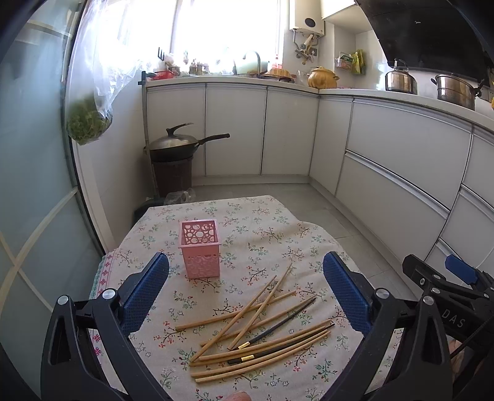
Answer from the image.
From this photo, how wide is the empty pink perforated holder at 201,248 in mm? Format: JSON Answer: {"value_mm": 69}
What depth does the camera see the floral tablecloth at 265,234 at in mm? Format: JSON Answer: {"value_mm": 503}
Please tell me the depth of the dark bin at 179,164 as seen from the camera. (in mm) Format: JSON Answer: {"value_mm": 995}
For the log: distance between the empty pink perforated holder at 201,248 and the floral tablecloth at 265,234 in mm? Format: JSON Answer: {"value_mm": 221}
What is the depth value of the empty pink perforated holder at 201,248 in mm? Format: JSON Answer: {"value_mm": 326}
